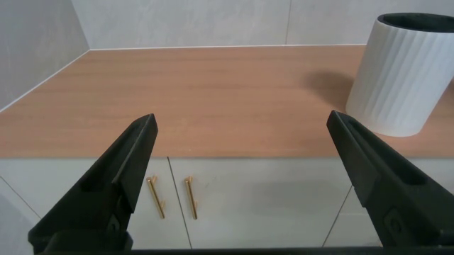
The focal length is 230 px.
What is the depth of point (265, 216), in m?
0.60
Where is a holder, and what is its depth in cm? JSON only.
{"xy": [408, 71], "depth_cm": 37.5}
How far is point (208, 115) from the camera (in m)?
0.52
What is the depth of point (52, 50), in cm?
70.9
